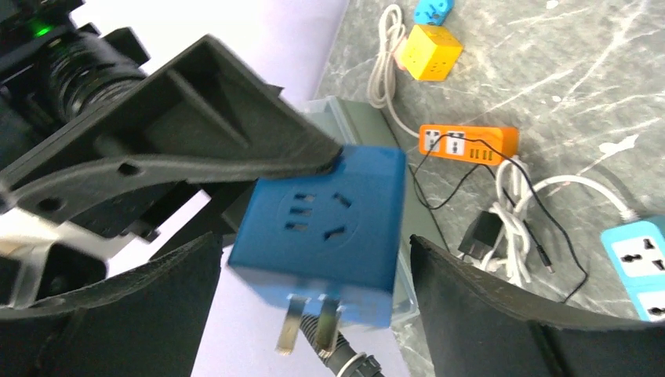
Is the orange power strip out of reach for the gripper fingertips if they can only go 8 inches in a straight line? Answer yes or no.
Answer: yes
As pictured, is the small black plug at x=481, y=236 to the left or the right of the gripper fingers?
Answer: right
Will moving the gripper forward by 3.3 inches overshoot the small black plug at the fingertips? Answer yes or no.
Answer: no
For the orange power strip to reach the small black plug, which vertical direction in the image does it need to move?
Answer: down
